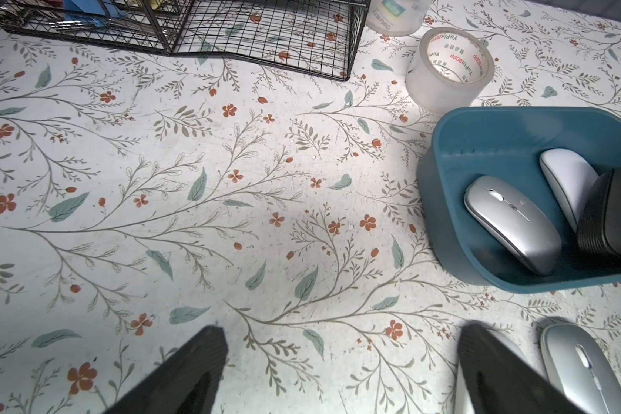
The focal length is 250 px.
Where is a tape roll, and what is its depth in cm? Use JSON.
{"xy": [451, 69], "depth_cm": 35.2}
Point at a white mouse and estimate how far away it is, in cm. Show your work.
Location: (570, 173)
Edges: (554, 194), (596, 173)
Size in pixels = sqrt((596 - 554)^2 + (194 - 173)^2) = 47 px
Actual size ≈ 5.5 cm
Distance from the camera = focal length * actual size / size in pixels = 250 * 5.5 / 47 = 29.3 cm
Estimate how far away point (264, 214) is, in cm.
24.7
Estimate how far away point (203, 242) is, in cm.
23.1
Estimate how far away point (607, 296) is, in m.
0.266
